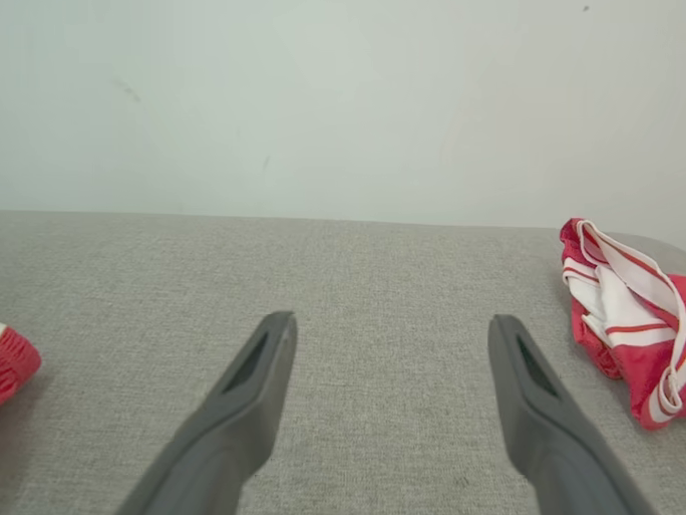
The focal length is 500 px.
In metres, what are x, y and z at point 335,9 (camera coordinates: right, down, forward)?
(-0.008, -0.279, 0.561)

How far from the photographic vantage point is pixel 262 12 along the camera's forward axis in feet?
1.871

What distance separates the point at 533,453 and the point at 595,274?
273mm

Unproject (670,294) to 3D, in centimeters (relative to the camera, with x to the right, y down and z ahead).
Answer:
(18.2, 2.1, 25.8)

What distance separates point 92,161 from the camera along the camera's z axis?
0.673m

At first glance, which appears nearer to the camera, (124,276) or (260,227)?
(124,276)

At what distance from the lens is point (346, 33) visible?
0.572m

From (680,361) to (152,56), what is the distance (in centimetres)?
61.3

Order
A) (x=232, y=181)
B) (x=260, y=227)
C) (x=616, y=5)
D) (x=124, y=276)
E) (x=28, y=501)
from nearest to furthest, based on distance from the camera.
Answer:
1. (x=28, y=501)
2. (x=124, y=276)
3. (x=260, y=227)
4. (x=616, y=5)
5. (x=232, y=181)

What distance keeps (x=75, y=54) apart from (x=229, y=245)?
0.386 meters

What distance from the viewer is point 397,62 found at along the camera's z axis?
1.903 feet

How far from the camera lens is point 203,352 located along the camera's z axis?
0.904 ft

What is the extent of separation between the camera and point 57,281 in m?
0.342

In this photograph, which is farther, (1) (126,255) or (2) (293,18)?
(2) (293,18)

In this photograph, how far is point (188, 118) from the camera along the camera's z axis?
2.085 ft

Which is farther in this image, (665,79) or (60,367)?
(665,79)

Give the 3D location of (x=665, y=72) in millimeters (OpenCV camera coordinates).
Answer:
(383, -221, 549)

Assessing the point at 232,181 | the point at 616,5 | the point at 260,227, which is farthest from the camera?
the point at 232,181

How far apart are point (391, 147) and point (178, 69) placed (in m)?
0.270

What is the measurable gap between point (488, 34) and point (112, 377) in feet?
1.692

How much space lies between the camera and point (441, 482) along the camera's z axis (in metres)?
0.210

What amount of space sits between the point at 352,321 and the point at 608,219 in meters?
0.497

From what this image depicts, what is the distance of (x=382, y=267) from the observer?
365mm
